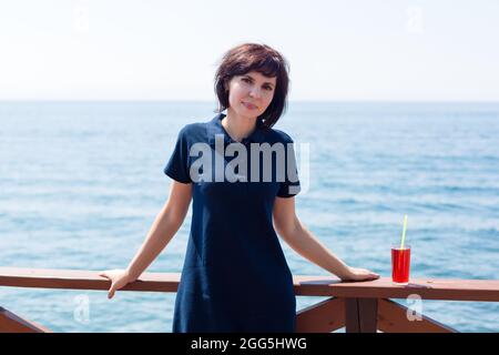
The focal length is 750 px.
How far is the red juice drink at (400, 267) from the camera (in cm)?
212.9
